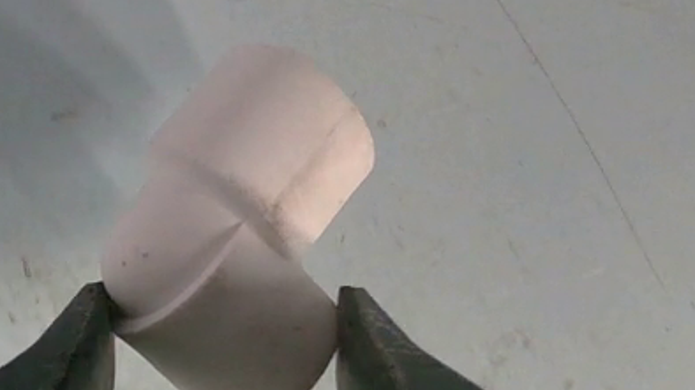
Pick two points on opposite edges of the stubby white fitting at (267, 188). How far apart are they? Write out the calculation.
True size ≈ 6.4 cm
Endpoints: (182, 388), (317, 72)
Apparent size = √((317 − 182)² + (388 − 72)²) = 344 px
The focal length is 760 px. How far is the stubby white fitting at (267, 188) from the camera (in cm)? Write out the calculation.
Distance = focal length × true size / apparent size = 760 × 6.4 / 344 = 14.1 cm
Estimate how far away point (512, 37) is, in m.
0.22
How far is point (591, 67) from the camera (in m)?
0.23
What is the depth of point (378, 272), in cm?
20.9
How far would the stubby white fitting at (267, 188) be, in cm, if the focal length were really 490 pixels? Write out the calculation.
Distance = focal length × true size / apparent size = 490 × 6.4 / 344 = 9.1 cm
